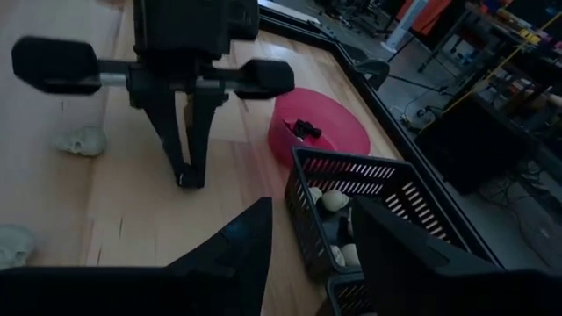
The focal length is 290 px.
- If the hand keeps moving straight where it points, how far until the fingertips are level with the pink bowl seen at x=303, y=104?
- 26.6cm
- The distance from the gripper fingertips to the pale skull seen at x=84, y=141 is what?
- 19.1cm
